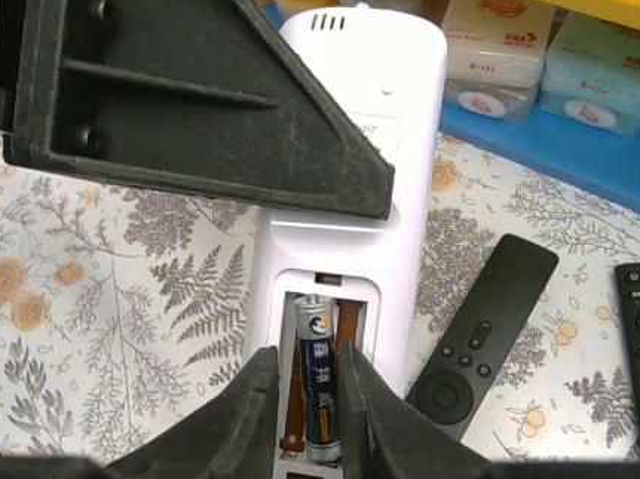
Input: How far should the hand move laterally to line up with the remote near <453, 383>? Reply in plain English.
Output: The lateral offset of the remote near <453, 383> from the gripper fingertips is 8.1 centimetres to the right.
Input: How far forward is the remote near <453, 383>, measured from the fingertips along where the gripper points? Reply in plain English.
Output: The remaining forward travel before the fingers are even with the remote near <453, 383> is 9.2 centimetres.
